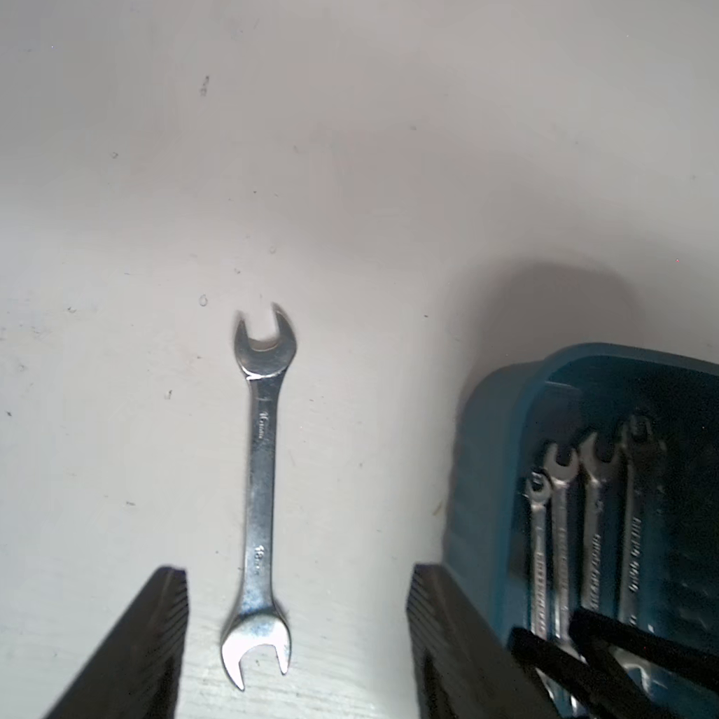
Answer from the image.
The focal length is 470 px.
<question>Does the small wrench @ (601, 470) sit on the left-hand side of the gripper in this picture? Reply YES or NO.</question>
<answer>NO</answer>
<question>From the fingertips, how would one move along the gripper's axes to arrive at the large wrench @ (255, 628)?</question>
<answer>left 2.4cm, then down 14.9cm, then forward 8.3cm</answer>
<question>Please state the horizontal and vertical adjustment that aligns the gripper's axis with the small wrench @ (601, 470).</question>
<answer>right 17.8cm, then down 11.6cm</answer>
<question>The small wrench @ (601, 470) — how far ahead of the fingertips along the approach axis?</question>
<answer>15.1cm</answer>
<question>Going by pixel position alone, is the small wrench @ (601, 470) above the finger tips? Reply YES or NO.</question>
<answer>YES</answer>
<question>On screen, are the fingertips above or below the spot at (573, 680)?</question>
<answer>above</answer>
